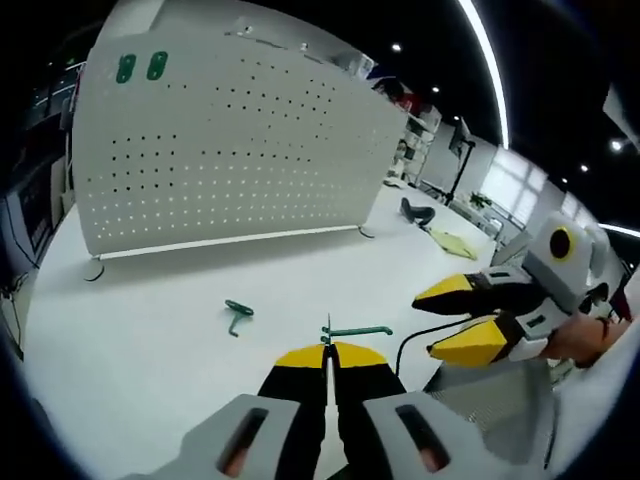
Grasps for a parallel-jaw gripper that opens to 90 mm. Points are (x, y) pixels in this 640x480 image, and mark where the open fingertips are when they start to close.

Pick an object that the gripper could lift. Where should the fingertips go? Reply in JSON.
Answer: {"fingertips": [[231, 321], [244, 301]]}

